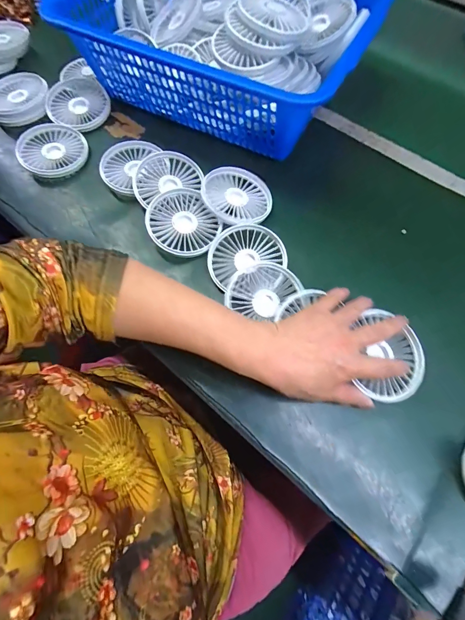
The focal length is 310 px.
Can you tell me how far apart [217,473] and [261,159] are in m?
0.430

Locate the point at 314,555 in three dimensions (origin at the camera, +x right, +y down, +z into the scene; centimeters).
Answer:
(21.8, 65.6, 81.7)

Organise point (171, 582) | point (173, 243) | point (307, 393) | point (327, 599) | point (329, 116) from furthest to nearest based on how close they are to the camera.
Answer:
1. point (327, 599)
2. point (329, 116)
3. point (173, 243)
4. point (307, 393)
5. point (171, 582)

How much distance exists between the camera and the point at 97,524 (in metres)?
0.182

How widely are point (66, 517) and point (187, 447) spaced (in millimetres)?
174

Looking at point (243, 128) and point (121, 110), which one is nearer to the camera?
point (243, 128)

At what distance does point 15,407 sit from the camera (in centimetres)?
18.5

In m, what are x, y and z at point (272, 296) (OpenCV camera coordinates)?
(0.043, -0.015, 0.332)

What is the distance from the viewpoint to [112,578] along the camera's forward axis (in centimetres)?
17.8

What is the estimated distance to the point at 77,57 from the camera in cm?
47.3

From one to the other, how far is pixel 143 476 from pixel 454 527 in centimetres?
27.0

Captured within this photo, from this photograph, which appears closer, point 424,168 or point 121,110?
point 424,168

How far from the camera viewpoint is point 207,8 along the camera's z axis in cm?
45.5

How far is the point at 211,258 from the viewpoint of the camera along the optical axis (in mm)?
363

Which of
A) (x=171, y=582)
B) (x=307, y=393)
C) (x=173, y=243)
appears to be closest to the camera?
(x=171, y=582)

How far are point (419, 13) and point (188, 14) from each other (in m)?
0.408

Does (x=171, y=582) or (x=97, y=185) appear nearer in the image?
(x=171, y=582)

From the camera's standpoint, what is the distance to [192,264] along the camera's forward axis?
1.204 feet

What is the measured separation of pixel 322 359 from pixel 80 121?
470 millimetres

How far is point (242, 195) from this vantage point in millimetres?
394

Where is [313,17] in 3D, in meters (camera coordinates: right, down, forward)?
(0.113, -0.406, 0.424)

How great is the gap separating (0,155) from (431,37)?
766 mm

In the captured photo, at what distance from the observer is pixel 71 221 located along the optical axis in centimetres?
39.3
